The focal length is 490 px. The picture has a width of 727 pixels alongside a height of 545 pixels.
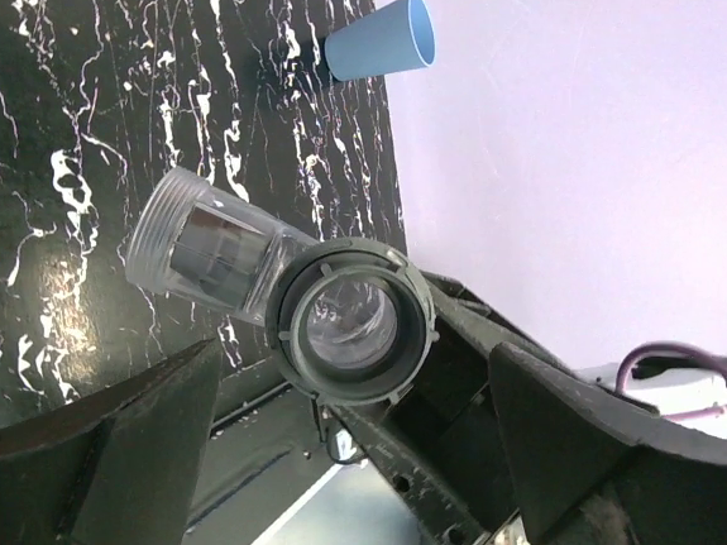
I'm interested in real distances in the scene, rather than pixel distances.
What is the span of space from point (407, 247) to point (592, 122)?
34.3 centimetres

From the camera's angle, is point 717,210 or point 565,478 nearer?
point 565,478

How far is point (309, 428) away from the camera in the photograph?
1.832 ft

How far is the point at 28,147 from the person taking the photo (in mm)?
316

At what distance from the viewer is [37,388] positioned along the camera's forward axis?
309 mm

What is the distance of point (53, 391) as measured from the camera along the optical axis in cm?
31.8

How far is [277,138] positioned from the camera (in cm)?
54.9

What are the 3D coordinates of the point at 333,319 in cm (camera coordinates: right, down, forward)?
(-1.3, 2.0, 21.1)

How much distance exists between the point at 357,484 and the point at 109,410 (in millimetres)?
614

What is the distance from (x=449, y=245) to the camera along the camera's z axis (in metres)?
0.87

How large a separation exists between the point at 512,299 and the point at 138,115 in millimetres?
641

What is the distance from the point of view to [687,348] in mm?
502

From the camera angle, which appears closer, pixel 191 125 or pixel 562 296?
pixel 191 125

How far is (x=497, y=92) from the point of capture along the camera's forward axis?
0.79 m

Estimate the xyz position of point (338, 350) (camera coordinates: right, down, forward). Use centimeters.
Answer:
(-1.0, 3.2, 20.3)

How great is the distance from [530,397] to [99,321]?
33.0cm

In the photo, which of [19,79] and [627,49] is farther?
[627,49]

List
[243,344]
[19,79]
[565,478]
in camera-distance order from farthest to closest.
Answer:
[243,344]
[19,79]
[565,478]

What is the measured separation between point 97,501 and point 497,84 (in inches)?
32.68

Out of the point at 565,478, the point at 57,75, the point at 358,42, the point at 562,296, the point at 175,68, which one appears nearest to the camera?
the point at 565,478

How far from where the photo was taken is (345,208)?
67.3 centimetres

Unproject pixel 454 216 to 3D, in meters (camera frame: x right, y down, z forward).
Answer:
(0.157, -0.096, 0.856)

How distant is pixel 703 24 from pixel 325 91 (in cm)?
51.2
